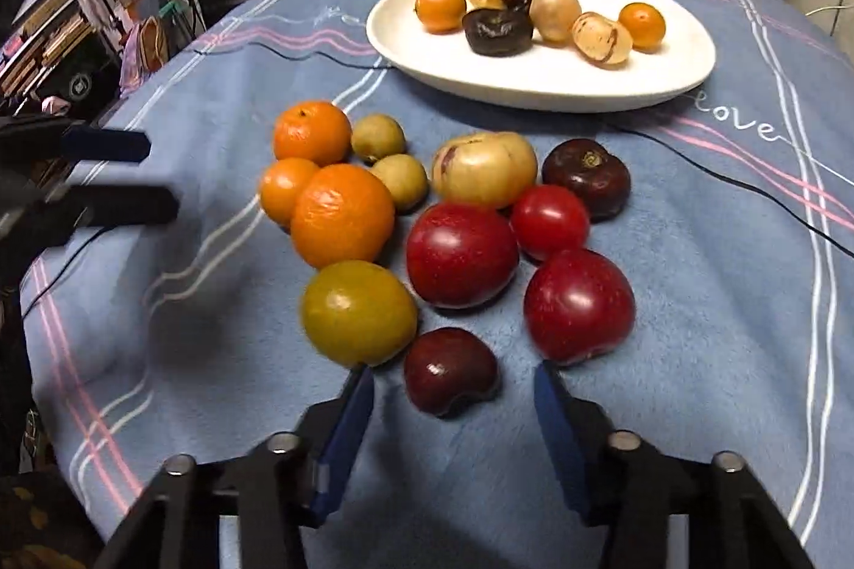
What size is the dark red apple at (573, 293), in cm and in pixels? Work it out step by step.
Physical span ≈ 3.6 cm
Edge pixels: (559, 252), (595, 355)
Span in the image = √((595 - 559)² + (355 - 252)²) = 109 px
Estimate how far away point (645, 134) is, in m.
0.179
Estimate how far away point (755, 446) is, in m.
0.100
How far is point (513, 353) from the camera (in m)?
0.134
